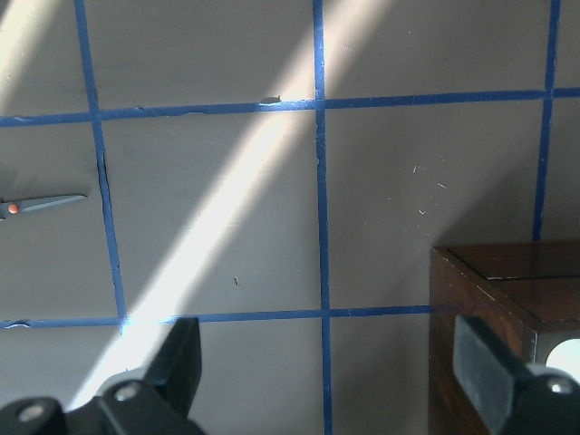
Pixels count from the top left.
The 3D distance between the spot at (178, 115) and the spot at (511, 204) comes to 371 mm.
The 3D distance between the spot at (361, 378) and the spot at (193, 188) comes to 299 mm.
The 3D distance between the spot at (160, 371) and the spot at (122, 121) comes to 395 mm.
Seen from the camera, the spot at (160, 371) lies at a depth of 109 mm.
For the spot at (361, 378) versus the spot at (114, 22), the deeper object is the spot at (361, 378).
